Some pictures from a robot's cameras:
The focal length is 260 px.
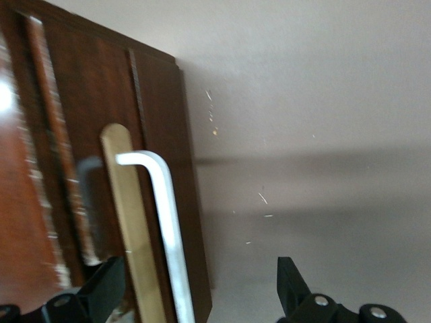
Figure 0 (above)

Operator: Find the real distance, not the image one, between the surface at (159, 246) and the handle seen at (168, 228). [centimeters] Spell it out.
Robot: five centimetres
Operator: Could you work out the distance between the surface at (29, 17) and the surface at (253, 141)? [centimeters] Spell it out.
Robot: twenty-three centimetres
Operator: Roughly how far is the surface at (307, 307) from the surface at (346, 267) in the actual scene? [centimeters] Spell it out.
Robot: twenty-six centimetres
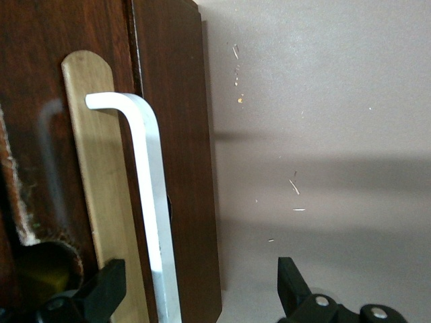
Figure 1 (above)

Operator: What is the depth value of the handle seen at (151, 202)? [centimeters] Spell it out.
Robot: thirteen centimetres
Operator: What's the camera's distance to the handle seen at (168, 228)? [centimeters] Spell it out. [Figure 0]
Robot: eighteen centimetres
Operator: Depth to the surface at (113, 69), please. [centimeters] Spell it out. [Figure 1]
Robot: fourteen centimetres
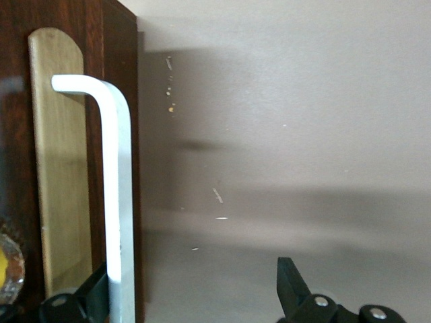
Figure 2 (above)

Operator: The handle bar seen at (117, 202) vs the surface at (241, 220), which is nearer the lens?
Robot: the handle bar seen at (117, 202)
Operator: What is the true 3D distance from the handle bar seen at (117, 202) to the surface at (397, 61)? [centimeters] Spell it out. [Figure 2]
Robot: twenty-four centimetres
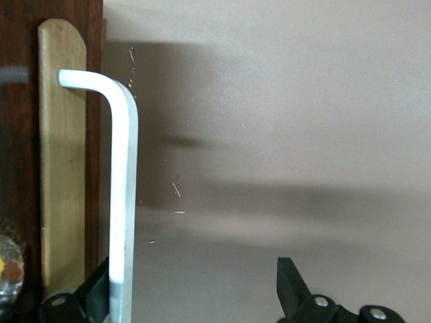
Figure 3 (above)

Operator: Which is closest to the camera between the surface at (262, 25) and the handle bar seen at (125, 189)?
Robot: the handle bar seen at (125, 189)
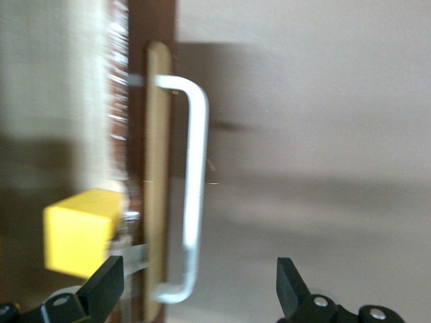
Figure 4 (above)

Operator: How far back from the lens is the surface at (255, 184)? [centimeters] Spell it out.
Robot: thirty-two centimetres
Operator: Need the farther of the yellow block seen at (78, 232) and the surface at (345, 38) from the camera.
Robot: the surface at (345, 38)
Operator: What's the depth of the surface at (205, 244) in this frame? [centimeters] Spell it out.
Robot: thirty-five centimetres
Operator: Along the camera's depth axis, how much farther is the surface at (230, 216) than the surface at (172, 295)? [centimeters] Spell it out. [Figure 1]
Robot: fifteen centimetres
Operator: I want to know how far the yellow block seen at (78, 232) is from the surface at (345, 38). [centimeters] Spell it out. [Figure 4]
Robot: thirty centimetres
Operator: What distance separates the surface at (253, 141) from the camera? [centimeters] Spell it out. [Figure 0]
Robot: thirty-one centimetres
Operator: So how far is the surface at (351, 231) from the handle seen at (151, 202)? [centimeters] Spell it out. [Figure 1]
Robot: twenty centimetres
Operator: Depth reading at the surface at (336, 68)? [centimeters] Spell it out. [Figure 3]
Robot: twenty-four centimetres
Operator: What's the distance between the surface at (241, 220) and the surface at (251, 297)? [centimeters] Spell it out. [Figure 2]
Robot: eight centimetres
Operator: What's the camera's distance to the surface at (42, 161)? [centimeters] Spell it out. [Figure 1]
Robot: eleven centimetres
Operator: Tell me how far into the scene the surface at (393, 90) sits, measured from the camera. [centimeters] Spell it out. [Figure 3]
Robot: twenty-three centimetres
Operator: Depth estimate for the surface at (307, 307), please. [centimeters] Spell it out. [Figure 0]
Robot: ten centimetres
